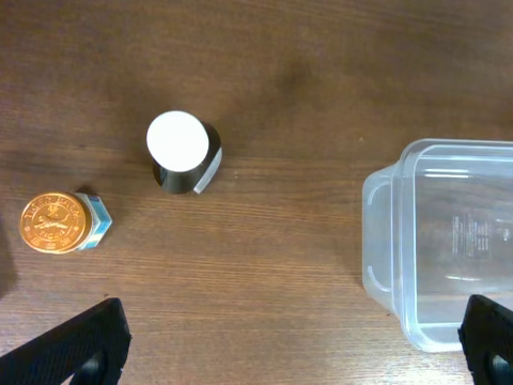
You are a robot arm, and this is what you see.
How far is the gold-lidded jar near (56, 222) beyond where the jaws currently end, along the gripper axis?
Around 4.5 inches.
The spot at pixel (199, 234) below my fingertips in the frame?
No.
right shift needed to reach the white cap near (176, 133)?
No.
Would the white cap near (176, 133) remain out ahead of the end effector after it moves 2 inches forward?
Yes.
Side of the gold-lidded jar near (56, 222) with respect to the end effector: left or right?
Left.
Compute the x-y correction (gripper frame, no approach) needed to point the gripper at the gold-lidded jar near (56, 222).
Left by 6.0 inches / down by 1.6 inches.
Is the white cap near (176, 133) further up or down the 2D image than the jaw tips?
Up.
